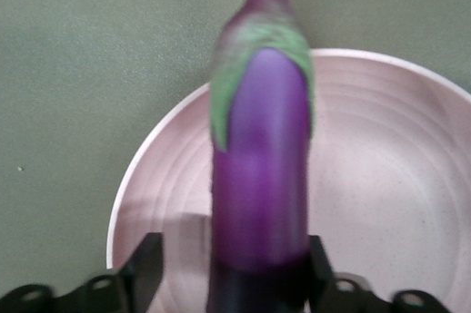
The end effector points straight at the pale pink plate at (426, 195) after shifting 0.094 m to the right and 0.030 m up.
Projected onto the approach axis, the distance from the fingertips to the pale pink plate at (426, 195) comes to 0.009 m.
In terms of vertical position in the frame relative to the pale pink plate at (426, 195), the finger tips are further down.
